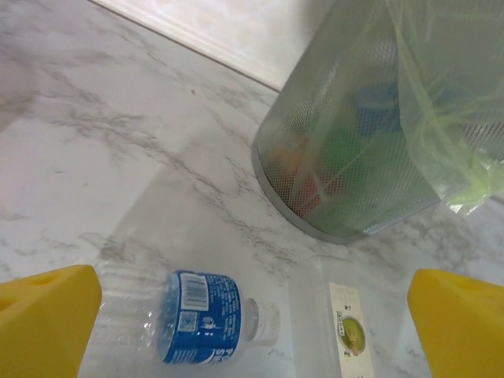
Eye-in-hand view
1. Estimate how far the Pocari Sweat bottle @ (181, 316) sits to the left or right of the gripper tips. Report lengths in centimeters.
4.7 cm left.
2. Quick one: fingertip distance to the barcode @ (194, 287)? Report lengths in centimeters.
Around 13.3 cm.
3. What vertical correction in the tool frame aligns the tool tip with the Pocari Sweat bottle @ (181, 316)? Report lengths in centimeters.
9.9 cm down.
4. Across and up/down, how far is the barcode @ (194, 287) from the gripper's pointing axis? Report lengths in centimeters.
4.2 cm left, 9.4 cm down.
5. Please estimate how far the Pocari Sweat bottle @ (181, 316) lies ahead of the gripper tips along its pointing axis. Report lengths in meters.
Around 0.063 m.
